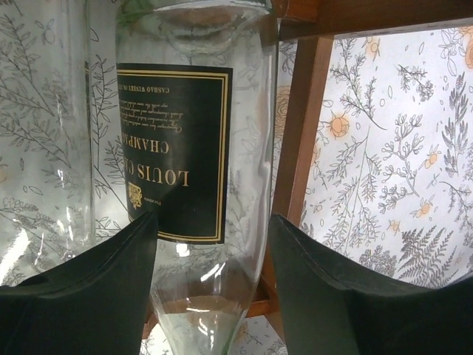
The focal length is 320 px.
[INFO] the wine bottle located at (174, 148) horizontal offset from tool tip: Left by 1.9 centimeters.
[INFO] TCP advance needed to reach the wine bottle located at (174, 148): 2.4 centimeters.
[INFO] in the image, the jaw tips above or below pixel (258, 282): Above.
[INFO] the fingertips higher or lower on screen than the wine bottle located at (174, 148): Lower.
